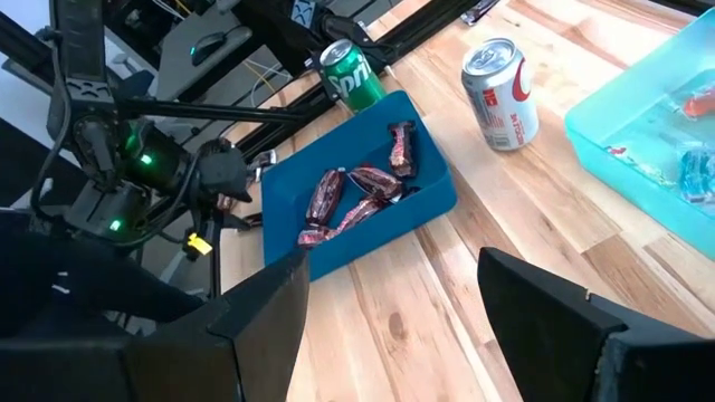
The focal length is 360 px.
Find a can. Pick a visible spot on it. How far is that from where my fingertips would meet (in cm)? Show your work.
Where the fingertips would meet: pixel (400, 263), depth ~ 10.9 cm
Can: pixel (495, 76), depth ~ 36.0 cm
Ahead = object depth - fingertip depth = 36.0 - 10.9 = 25.1 cm
Right of the fingertips ~ 11.9 cm
Down from the fingertips ~ -14.3 cm
Total distance = sqrt(ahead**2 + right**2 + down**2) = sqrt(25.1**2 + 11.9**2 + (-14.3)**2) = 31.2 cm
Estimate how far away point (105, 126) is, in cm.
39.6
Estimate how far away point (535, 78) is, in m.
0.487
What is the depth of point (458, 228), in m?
0.426
